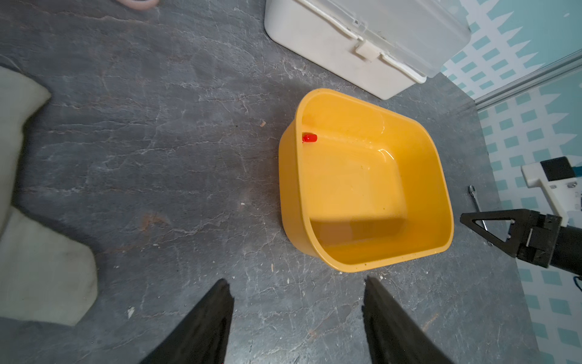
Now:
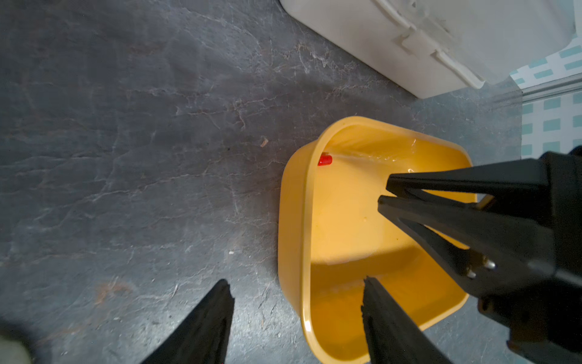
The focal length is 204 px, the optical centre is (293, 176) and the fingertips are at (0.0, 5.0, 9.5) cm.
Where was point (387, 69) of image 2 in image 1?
[351, 76]
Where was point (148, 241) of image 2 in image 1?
[180, 187]
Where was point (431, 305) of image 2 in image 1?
[418, 248]
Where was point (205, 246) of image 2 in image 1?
[222, 196]
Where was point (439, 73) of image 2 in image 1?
[390, 73]
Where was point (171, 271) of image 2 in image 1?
[196, 212]
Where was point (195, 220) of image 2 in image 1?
[214, 175]
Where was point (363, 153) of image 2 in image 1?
[343, 134]
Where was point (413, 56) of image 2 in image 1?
[367, 62]
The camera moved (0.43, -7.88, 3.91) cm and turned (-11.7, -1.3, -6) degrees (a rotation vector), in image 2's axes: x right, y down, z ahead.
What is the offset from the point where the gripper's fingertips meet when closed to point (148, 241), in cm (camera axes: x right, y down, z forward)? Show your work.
In image 1: (180, 187)
Lens distortion: small
With the camera's turn undone = (180, 187) rotated by (11.7, 1.3, 6) degrees = (186, 134)
Parallax in y = 134 - 241 = -107 px
Pixels from centre = 134 - 176 = -42 px
Depth = (focal length * move down - pixels from centre * move ahead) / parallax = (204 * (-7.88) - (-42) * 3.91) / (-107) = (-1607.52 - (-164.22)) / (-107) = -1443.3 / (-107) = 13.5 cm
Right of the camera: about -9.6 cm
Down from the camera: about 4.1 cm
Offset = (right, down, depth) - fingertips = (-9.6, 4.1, 13.5) - (0.0, 5.0, 9.5) = (-9.6, -0.9, 4.0) cm
Would the fingertips close on that exact spot? no
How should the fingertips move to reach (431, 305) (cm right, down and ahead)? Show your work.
In image 1: (418, 248)
Lens distortion: small
With the camera's turn undone = (418, 248) rotated by (11.7, 1.3, 6) degrees = (412, 217)
Parallax in y = 217 - 305 = -88 px
Pixels from centre = 217 - 176 = 41 px
Depth = (focal length * move down - pixels from centre * move ahead) / parallax = (204 * (-7.88) - 41 * 3.91) / (-88) = (-1607.52 - 160.31) / (-88) = -1767.83 / (-88) = 20.1 cm
Right of the camera: about 13.6 cm
Down from the camera: about 11.9 cm
Offset = (right, down, depth) - fingertips = (13.6, 11.9, 20.1) - (0.0, 5.0, 9.5) = (13.6, 6.9, 10.6) cm
Would the fingertips close on that exact spot? no
